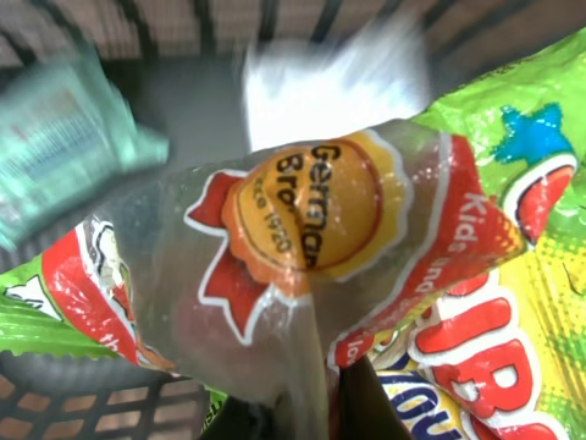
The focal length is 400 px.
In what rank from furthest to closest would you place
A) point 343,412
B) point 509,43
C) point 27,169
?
point 27,169
point 509,43
point 343,412

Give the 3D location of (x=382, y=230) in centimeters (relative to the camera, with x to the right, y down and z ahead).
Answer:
(1.6, 0.2, 6.9)

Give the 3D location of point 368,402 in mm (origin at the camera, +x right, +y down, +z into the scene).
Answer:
(13, 31, 66)

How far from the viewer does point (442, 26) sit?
24.8 cm

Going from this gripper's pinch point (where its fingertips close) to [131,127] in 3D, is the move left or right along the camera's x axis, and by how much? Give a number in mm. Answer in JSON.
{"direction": "left", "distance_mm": 105}

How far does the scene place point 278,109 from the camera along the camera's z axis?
26.2 centimetres

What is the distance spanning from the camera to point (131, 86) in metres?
0.270

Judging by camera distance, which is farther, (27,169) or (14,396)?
(14,396)

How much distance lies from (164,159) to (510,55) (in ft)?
0.752

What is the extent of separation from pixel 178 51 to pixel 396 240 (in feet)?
0.807

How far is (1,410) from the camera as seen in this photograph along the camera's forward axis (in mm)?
258

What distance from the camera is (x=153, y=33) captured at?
0.784ft

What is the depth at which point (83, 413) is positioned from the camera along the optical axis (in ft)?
0.872

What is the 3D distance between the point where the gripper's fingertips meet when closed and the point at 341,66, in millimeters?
214

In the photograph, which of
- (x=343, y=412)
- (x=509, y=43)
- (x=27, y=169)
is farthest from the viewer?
(x=27, y=169)

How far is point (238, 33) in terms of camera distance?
0.819ft

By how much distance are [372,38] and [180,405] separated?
0.894ft

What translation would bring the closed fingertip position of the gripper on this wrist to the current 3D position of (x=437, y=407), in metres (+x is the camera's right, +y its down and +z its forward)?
(0.041, 0.023, 0.023)

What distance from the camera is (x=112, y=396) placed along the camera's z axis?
278 millimetres

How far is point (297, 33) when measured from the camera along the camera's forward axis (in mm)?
253

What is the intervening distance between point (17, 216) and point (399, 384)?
0.831ft

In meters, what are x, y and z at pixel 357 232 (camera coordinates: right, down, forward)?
(0.011, 0.002, 0.068)

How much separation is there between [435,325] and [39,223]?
0.260 metres

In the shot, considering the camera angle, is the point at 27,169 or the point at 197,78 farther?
the point at 197,78

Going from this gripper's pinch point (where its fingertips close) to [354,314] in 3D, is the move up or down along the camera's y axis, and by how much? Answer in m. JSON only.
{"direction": "up", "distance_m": 0.017}

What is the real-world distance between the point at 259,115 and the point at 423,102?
112 mm

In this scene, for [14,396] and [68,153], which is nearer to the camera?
[68,153]
